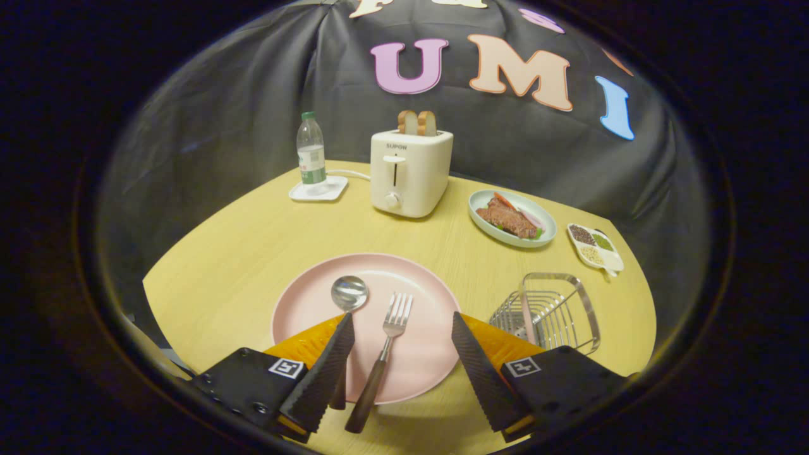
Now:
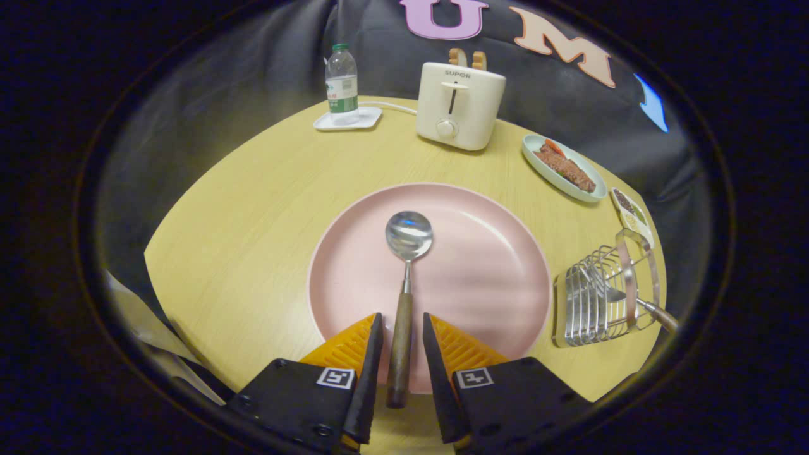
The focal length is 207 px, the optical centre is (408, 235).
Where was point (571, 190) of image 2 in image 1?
[511, 240]
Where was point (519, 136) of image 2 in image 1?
[469, 193]
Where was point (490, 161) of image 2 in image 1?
[435, 225]
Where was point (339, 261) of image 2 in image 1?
[297, 311]
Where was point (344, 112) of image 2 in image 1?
[313, 183]
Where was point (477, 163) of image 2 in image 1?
[422, 229]
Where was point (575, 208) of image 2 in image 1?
[518, 256]
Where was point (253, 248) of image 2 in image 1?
[238, 296]
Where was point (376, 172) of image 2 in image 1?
[333, 242]
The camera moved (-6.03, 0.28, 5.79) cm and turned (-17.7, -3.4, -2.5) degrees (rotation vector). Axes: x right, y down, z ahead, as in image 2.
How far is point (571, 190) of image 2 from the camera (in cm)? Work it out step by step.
In image 1: (511, 240)
Lens distortion: too large to triangulate
Depth: about 24.8 cm
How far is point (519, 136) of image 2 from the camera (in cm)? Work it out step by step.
In image 1: (469, 193)
Lens distortion: too large to triangulate
Depth: about 38.9 cm
